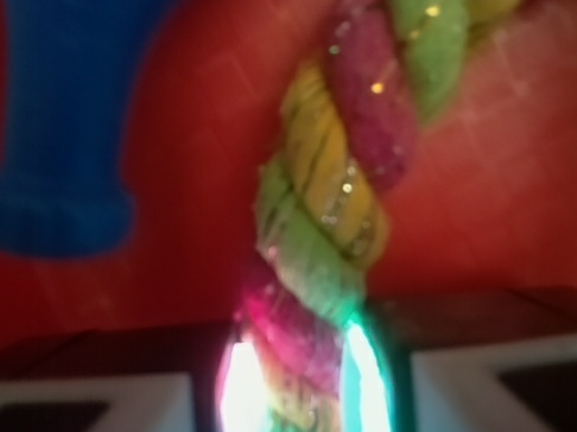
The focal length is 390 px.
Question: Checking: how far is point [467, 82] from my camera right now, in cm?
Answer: roughly 6.3 cm

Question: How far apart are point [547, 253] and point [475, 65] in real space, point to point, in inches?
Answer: roughly 1.4 in

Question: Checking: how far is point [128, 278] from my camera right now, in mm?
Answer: roughly 78 mm

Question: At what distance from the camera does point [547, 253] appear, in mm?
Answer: roughly 68 mm

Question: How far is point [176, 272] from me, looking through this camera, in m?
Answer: roughly 0.077 m

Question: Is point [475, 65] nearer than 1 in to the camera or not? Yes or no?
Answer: no

